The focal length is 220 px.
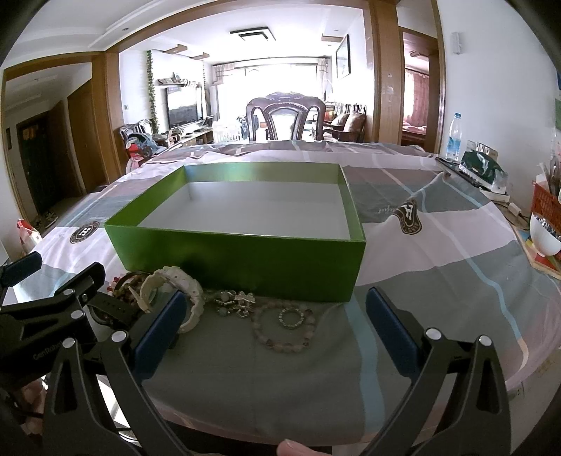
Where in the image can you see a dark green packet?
(482, 168)

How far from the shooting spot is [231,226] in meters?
0.307

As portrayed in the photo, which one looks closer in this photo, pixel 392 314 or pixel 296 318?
pixel 392 314

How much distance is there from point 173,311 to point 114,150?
11.583ft

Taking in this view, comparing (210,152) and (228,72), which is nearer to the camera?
(210,152)

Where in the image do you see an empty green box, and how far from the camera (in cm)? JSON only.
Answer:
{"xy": [245, 259], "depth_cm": 17.8}

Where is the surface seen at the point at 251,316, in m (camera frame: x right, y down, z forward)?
(-0.024, 0.081, 0.185)

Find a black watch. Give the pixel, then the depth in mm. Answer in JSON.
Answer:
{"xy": [112, 308], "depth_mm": 142}

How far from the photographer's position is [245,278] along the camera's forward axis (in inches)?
7.51

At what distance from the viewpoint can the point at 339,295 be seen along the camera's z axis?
18.6cm

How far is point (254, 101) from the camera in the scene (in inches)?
42.27

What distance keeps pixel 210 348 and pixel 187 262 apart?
0.274 feet

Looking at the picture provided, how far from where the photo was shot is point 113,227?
0.193 meters

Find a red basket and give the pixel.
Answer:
(547, 203)

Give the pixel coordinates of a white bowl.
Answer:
(543, 238)

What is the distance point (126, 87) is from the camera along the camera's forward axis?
2259 millimetres

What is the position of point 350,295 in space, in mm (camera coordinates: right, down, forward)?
(67, 62, 185)

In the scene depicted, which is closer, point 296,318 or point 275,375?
point 275,375

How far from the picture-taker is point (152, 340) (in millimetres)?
66

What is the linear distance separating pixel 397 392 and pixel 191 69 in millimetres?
5856

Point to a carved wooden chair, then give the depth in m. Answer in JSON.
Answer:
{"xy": [286, 117], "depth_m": 1.096}

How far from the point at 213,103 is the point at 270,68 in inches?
71.60

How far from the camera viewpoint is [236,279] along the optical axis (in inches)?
7.64
